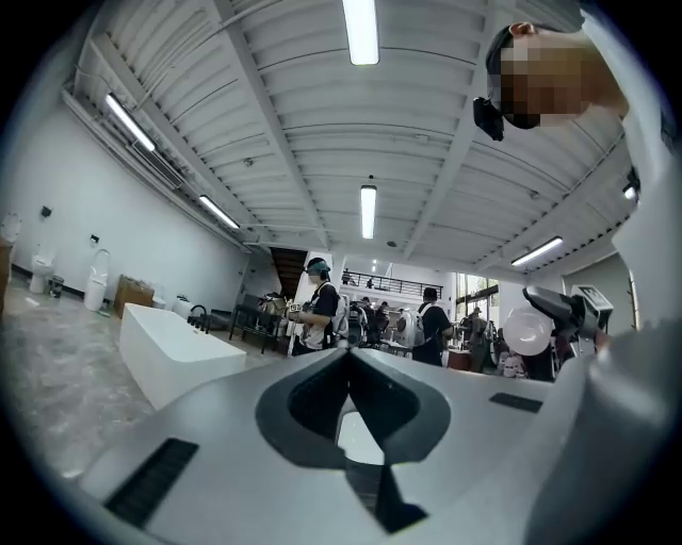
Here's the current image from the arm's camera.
Is the spot at pixel (225, 198) less than 4m away from where the picture was taken?
[A] Yes
[B] No
=> A
Let me know the depth of the spot at pixel (451, 295).
[A] 8.92m
[B] 6.05m
=> B
So how far is the spot at pixel (451, 295) from the spot at pixel (401, 175)?
[A] 2.78m
[B] 4.15m
[C] 6.19m
=> C
How far is the spot at pixel (239, 252) from me, looking through this camera?
[A] 2.14m
[B] 10.35m
[C] 22.73m
[D] 4.71m
=> D
What's the camera depth reading for the spot at pixel (195, 266)?
[A] 3.27m
[B] 4.93m
[C] 7.45m
[D] 11.25m
=> A
If I'm looking through this camera, how far away is the spot at pixel (356, 245)?
[A] 3.84m
[B] 5.73m
=> A
Verify: the spot at pixel (401, 175) has smaller depth from the camera than the spot at pixel (392, 211).
[A] No
[B] Yes
=> B
Estimate the true distance between the spot at pixel (392, 211) and the spot at pixel (225, 198).
[A] 3.06m
[B] 5.78m
[C] 1.62m
=> A
